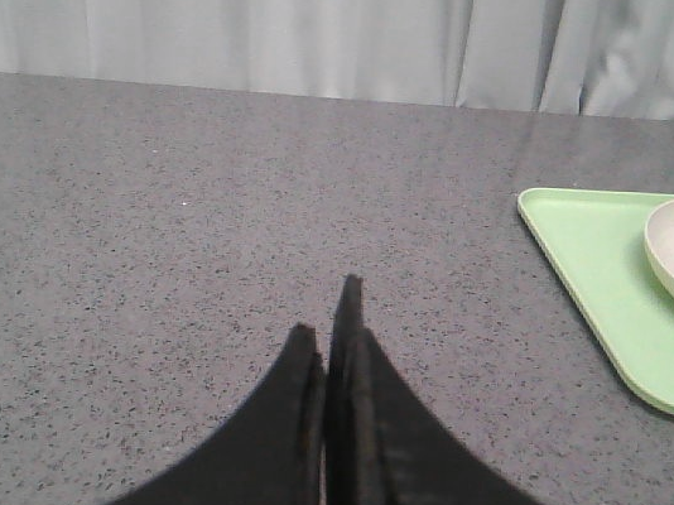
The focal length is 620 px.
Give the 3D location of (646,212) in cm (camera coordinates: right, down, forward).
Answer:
(28.8, -3.7, 57.9)

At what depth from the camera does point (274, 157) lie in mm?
610

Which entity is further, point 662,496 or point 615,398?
point 615,398

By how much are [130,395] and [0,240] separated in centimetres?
18.9

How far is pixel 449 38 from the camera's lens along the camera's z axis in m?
0.730

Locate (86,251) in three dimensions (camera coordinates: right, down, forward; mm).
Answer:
(-181, -1, 451)

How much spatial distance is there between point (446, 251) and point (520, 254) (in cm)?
6.2

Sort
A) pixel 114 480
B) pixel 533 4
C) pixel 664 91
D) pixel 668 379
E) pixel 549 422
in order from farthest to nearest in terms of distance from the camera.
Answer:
pixel 664 91 > pixel 533 4 > pixel 668 379 > pixel 549 422 > pixel 114 480

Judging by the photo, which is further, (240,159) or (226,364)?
(240,159)

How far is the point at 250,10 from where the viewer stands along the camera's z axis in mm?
701

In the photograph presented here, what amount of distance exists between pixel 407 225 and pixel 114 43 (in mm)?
428

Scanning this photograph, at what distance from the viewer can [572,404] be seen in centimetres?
37.1

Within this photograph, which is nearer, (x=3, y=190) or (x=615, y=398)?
(x=615, y=398)

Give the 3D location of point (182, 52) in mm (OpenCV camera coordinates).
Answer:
(-182, -235, 723)

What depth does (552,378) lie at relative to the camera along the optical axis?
388mm

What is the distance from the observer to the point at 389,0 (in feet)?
2.302

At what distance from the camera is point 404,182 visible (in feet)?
1.938

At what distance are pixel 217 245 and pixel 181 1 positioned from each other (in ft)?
1.187

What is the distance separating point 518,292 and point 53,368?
0.314 m

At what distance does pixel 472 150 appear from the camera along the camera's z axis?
0.668 meters

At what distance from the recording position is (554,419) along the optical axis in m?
0.360

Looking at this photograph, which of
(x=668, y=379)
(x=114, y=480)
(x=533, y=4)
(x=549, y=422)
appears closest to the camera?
(x=114, y=480)
